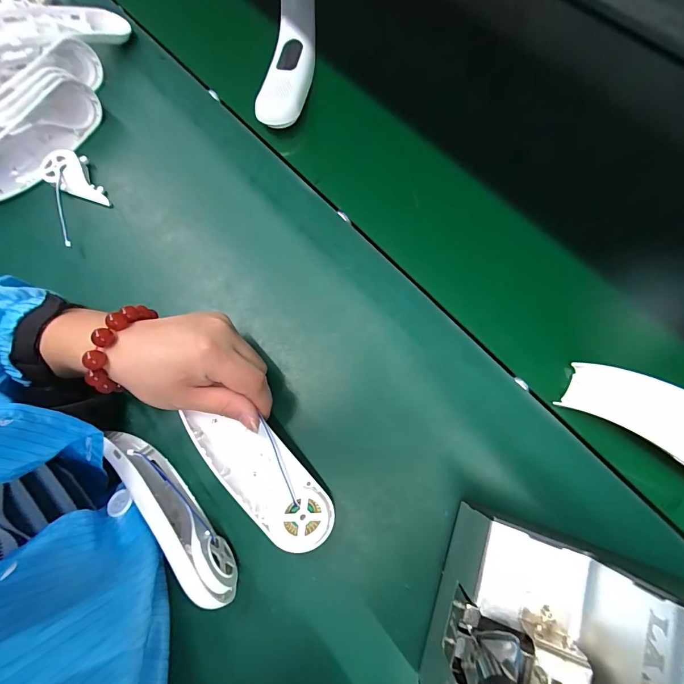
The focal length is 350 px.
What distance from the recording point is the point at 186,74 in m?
0.433

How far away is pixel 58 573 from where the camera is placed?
0.210m

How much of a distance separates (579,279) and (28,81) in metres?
0.637

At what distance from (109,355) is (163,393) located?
0.162 feet

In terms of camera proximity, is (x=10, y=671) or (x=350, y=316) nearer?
(x=10, y=671)

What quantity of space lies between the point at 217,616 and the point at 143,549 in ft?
0.277

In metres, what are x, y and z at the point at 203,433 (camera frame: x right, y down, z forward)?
(-0.108, 0.071, 0.275)

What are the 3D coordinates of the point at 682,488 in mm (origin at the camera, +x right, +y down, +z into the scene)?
(263, 114, 274)

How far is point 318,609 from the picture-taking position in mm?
271

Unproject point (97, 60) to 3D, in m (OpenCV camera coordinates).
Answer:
(-0.291, -0.336, 0.422)

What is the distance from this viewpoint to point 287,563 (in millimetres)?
283

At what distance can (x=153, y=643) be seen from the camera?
0.264 meters

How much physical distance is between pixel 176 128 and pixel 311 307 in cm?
28.4

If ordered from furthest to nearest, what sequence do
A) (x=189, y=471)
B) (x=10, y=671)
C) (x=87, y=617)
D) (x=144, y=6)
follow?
(x=144, y=6) > (x=189, y=471) > (x=87, y=617) > (x=10, y=671)

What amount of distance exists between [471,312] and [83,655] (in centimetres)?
46.6

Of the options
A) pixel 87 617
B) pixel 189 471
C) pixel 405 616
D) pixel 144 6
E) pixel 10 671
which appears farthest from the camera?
pixel 144 6

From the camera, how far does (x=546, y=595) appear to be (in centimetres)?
19.6

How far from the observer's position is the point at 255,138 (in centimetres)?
40.0

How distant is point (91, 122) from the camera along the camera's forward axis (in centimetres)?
41.6

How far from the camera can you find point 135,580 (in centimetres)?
22.7

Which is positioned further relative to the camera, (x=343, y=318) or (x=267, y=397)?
(x=343, y=318)

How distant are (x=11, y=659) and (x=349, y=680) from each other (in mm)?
206
